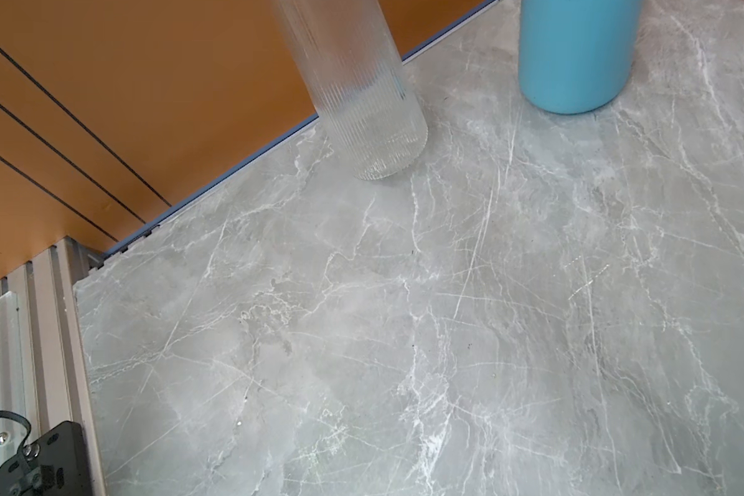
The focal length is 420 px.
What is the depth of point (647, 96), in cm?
38.3
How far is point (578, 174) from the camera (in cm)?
36.2
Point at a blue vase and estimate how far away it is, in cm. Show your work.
Pixel: (579, 19)
Endpoints: (520, 11), (638, 20)
Apparent size = sqrt((638 - 520)^2 + (20 - 11)^2) = 118 px
Actual size ≈ 9.1 cm
Depth = focal length * actual size / apparent size = 420 * 9.1 / 118 = 32.4 cm
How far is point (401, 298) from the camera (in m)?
0.34
